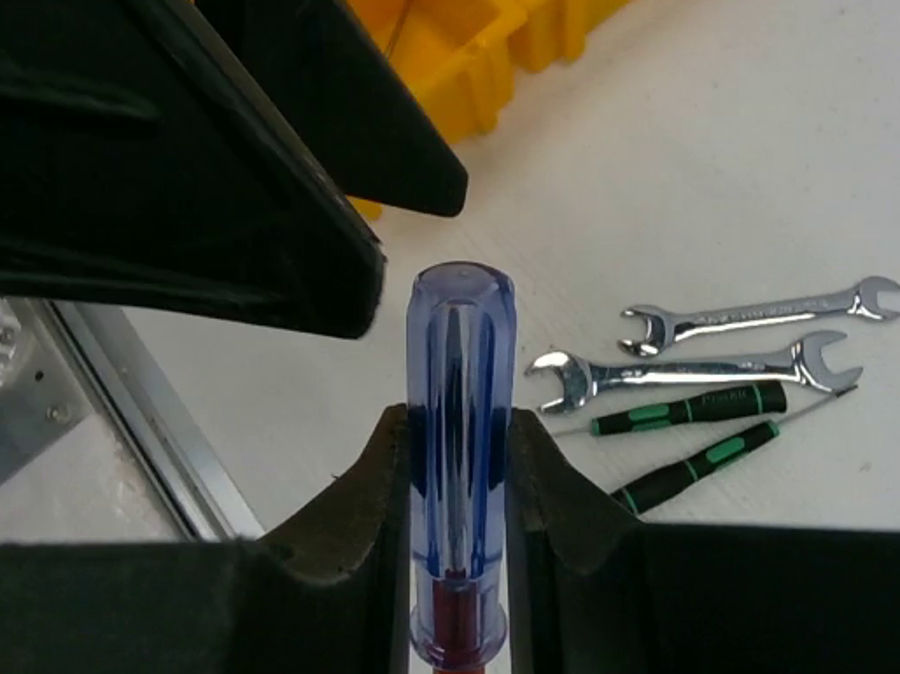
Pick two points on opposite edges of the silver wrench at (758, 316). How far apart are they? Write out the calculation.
Actual size ≈ 12.2 cm
Edge pixels: (647, 330), (878, 302)
Size in pixels = √((878 - 647)² + (330 - 302)²) = 233 px
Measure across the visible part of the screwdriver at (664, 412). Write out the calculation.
Actual size ≈ 10.0 cm
Edge pixels: (588, 424), (785, 395)
Size in pixels = √((785 - 588)² + (424 - 395)²) = 199 px
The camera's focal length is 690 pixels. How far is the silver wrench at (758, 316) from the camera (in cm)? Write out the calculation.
Depth = focal length × actual size / size in pixels = 690 × 12.2 / 233 = 36.1 cm
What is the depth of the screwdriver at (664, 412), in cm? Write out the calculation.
Depth = focal length × actual size / size in pixels = 690 × 10.0 / 199 = 34.7 cm
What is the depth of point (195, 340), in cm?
41.2
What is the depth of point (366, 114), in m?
0.17
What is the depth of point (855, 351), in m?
0.36
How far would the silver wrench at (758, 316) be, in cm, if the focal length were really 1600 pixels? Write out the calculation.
Depth = focal length × actual size / size in pixels = 1600 × 12.2 / 233 = 83.8 cm
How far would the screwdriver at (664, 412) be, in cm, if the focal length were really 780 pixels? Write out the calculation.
Depth = focal length × actual size / size in pixels = 780 × 10.0 / 199 = 39.2 cm
